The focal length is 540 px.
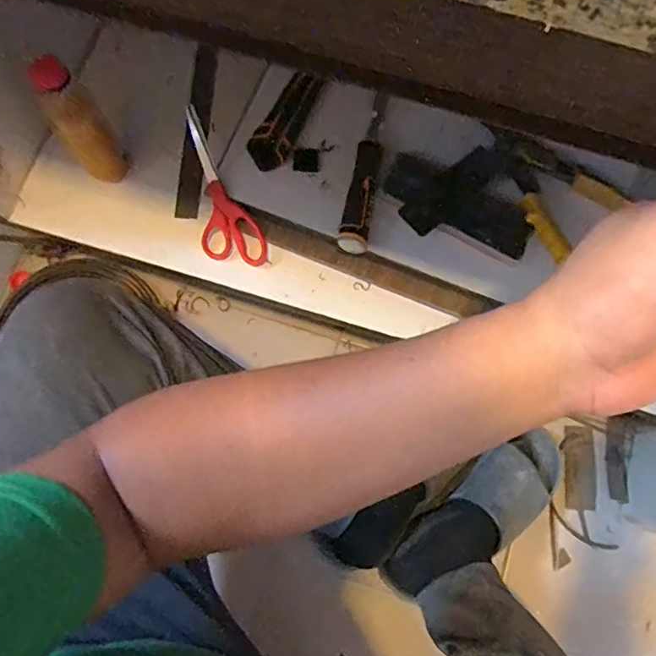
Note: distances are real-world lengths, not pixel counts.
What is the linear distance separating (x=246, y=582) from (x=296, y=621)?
88mm

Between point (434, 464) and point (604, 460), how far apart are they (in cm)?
60.2

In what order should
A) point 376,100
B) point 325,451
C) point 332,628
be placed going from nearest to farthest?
point 325,451 → point 376,100 → point 332,628

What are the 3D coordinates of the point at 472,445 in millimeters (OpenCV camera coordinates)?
(69, 56, 255)

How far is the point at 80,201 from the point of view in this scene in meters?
0.71

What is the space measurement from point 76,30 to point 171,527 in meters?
0.54

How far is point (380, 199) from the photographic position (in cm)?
60.4

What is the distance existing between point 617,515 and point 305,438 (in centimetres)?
65.0

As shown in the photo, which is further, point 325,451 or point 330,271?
point 330,271

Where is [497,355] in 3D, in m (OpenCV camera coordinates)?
(0.074, 0.012, 0.235)

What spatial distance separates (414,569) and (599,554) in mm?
273

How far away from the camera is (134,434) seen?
0.28 metres

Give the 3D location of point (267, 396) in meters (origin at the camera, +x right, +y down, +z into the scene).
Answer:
(-0.030, 0.034, 0.268)

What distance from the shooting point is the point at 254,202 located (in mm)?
647

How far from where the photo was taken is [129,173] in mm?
732

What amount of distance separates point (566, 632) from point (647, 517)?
186mm

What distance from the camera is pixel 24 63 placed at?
0.57 meters

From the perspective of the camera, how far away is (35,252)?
0.83 m

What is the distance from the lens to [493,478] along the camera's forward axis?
0.66 meters

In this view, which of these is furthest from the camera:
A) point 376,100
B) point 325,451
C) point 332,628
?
point 332,628

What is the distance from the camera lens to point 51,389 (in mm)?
448

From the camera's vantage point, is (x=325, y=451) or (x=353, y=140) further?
(x=353, y=140)

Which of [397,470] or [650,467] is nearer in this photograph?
[397,470]
